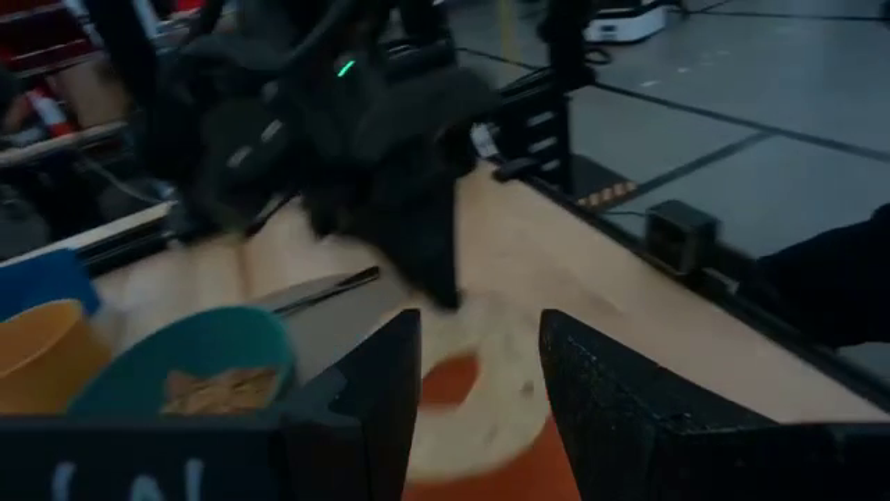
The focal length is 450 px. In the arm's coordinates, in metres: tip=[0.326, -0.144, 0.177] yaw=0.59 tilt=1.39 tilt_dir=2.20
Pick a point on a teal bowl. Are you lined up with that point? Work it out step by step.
Teal bowl: pixel (220, 340)
Spot straight below the gripper: below the image
Error right in the image ~ -0.212 m
Error up in the image ~ 0.174 m
Image right, in the arm's axes = (cos(yaw), sin(yaw)) = (cos(0.59), sin(0.59)) = (0.831, 0.556)
Image up, in the arm's axes = (-sin(yaw), cos(yaw)) = (-0.556, 0.831)
Move = error right * image right + error up * image up = -0.212 * (0.831, 0.556) + 0.174 * (-0.556, 0.831) = (-0.273, 0.027) m
New position = tip + move = (0.326, -0.144) + (-0.273, 0.027) = (0.053, -0.117) m
Distance to move = sqrt((-0.273)**2 + 0.027**2) = 0.274 m
Lined up (within 0.02 m)? 0.274 >= 0.02, so no
